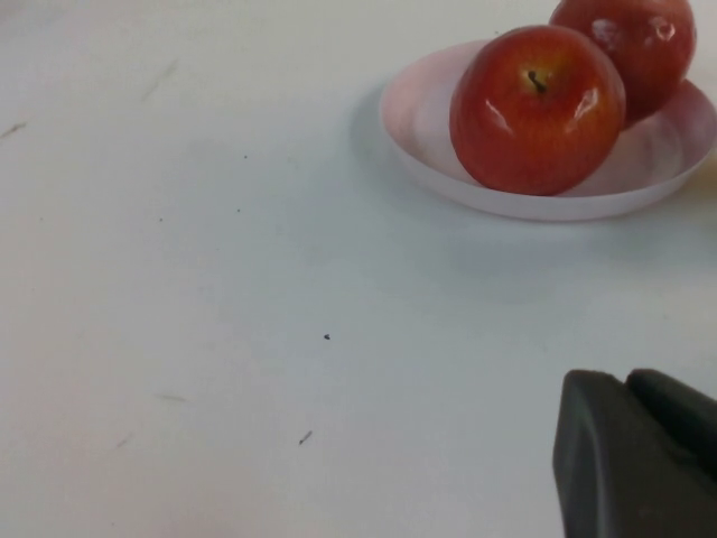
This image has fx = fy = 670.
**Question:** What's the z-distance of the spot at pixel [17, 324] from the camera? Answer in centimeters.
**Answer:** 31.7

**Question:** which is nearer, the spot at pixel [611, 126] or the spot at pixel [687, 483]
**Answer:** spot at pixel [687, 483]

**Question:** Say the depth of the spot at pixel [611, 145]. Answer in centimeters.
**Answer:** 31.5

